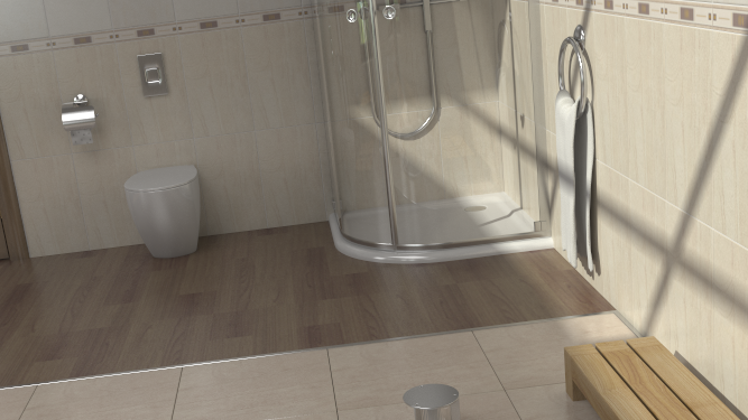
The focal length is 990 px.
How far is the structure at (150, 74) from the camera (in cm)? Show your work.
Edge pixels: (148, 53), (155, 95)
Actual span ≈ 20.6 cm
Span in the image = √((155 − 148)² + (95 − 53)²) = 43 px
Distance = focal length × actual span / span in the image = 990 × 20.6 / 43 = 474.3 cm
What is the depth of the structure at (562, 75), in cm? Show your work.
Edge pixels: (574, 37), (577, 119)
Actual span ≈ 28.6 cm
Span in the image = √((577 − 574)² + (119 − 37)²) = 82 px
Distance = focal length × actual span / span in the image = 990 × 28.6 / 82 = 345.3 cm
